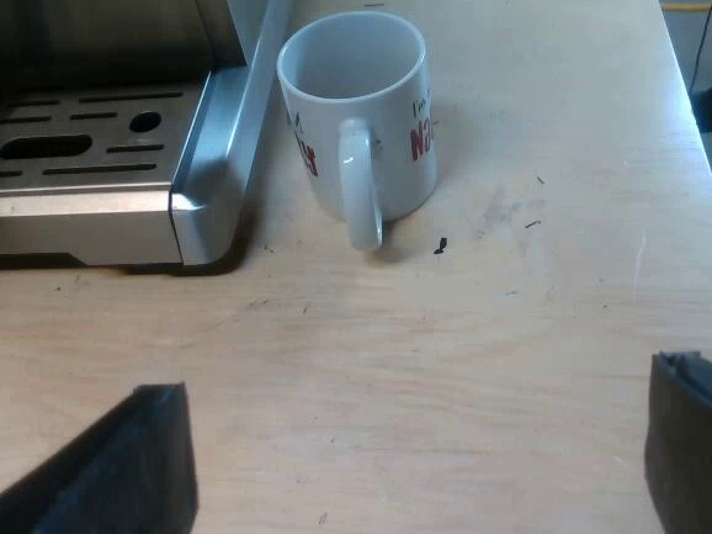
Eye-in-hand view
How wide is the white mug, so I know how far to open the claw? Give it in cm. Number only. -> 7.8
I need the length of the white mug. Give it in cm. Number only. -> 12.3
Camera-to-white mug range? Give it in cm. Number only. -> 39.0
